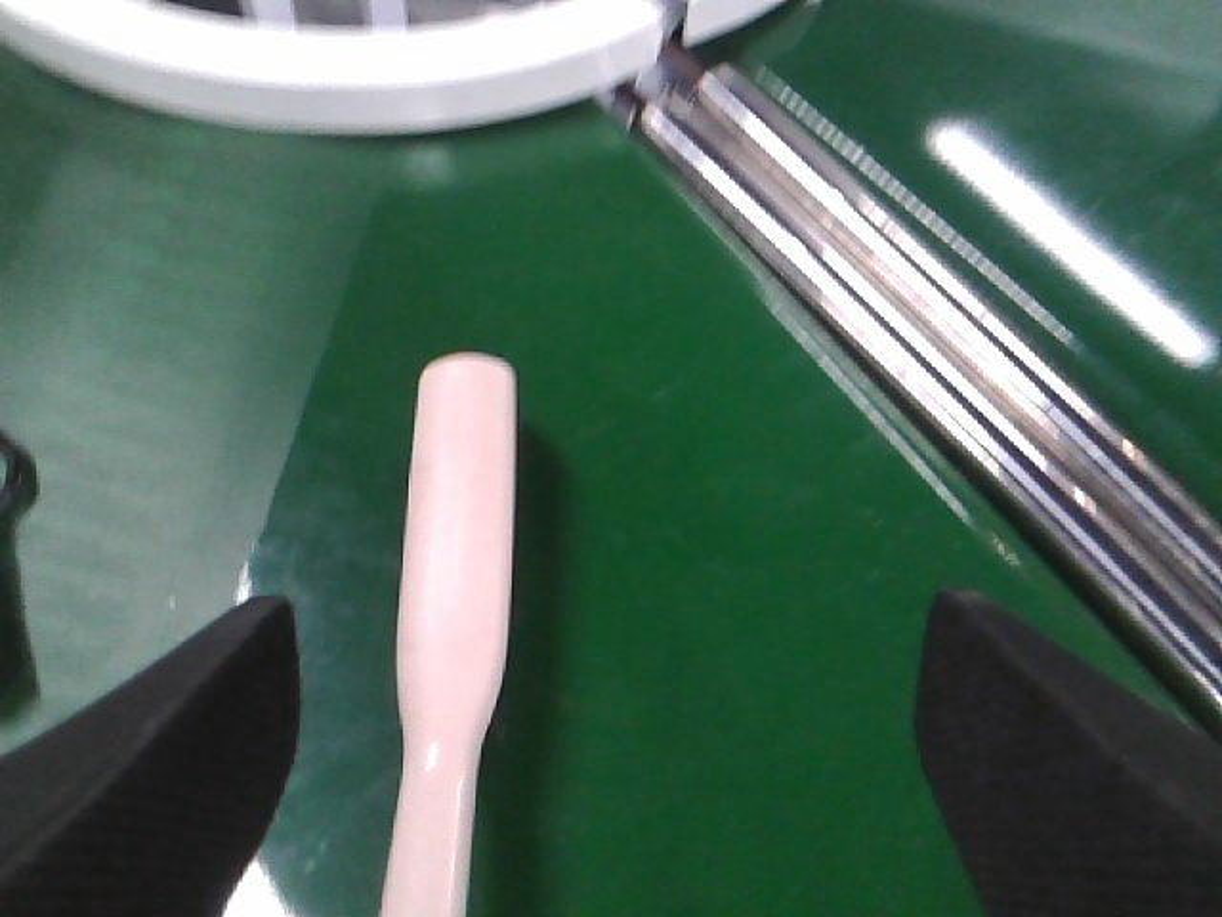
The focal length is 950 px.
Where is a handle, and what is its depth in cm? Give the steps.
Position in the image: (461, 486)
Edge pixels: (400, 633), (507, 639)
Span in pixels = sqrt((507 - 400)^2 + (639 - 633)^2) = 107 px
Physical span ≈ 3.6 cm
Distance from the camera = focal length * physical span / span in pixels = 950 * 3.6 / 107 = 32.0 cm
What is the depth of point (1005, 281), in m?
0.494
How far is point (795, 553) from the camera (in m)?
0.404
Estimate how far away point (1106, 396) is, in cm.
45.9
